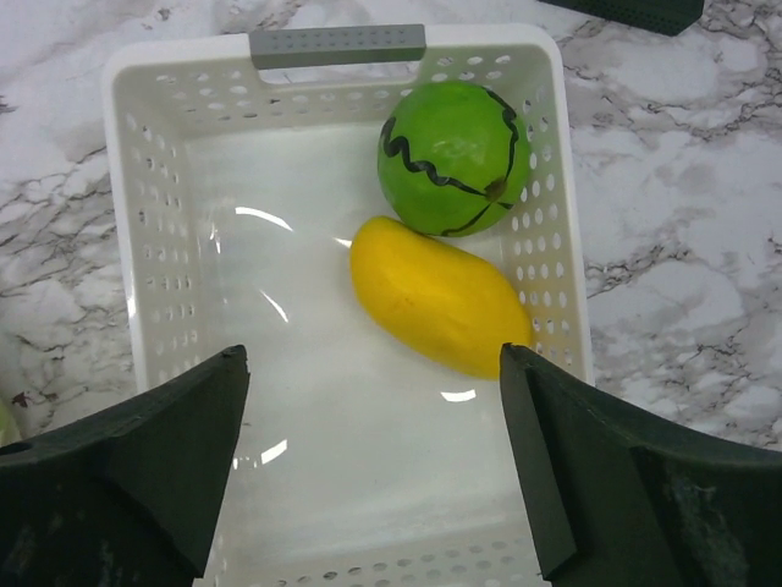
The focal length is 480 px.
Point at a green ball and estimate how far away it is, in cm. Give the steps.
Location: (452, 157)
Opposite edges: (454, 81), (454, 236)
Span in pixels = 236 − 81 = 155 px
Actual span ≈ 7.6 cm
Depth = focal length × actual span ÷ span in pixels = 480 × 7.6 ÷ 155 = 23.5 cm
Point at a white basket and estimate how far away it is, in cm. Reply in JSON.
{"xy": [153, 245], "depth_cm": 22.8}
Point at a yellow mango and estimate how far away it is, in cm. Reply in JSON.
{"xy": [440, 296], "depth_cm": 25.0}
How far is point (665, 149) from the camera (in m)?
0.32
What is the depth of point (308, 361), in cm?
29.5
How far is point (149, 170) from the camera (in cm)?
23.2
